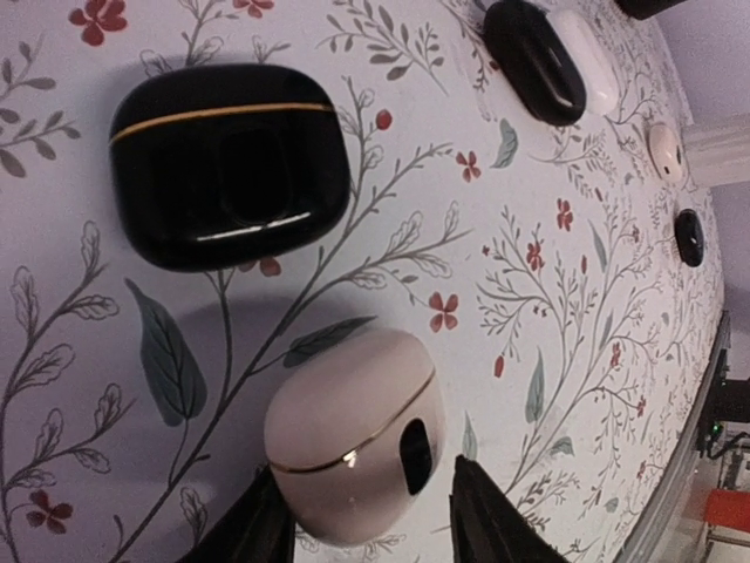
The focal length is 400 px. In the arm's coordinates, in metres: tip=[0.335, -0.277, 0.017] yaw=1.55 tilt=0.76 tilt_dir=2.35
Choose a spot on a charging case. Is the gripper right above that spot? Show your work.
Charging case: pixel (355, 422)
Going straight down, the gripper lands at: (344, 461)
Offset right in the image ≈ -0.016 m (measured in the arm's xy plane; from this camera angle, the point appears right of the landing spot)
Offset up in the image ≈ 0.024 m
Image right, in the arm's axes = (cos(yaw), sin(yaw)) = (cos(1.55), sin(1.55)) = (0.021, 1.000)
Image up, in the arm's axes = (-sin(yaw), cos(yaw)) = (-1.000, 0.021)
Move = offset right · image right + offset up · image up = -0.016 · (0.021, 1.000) + 0.024 · (-1.000, 0.021) = (-0.024, -0.015) m
Target = tip + move = (0.335, -0.277) + (-0.024, -0.015) = (0.311, -0.292) m
Length of the move = √((-0.024)² + (-0.015)²) = 0.028 m
Lined up (within 0.02 m)? 0.028 ≥ 0.02, so no
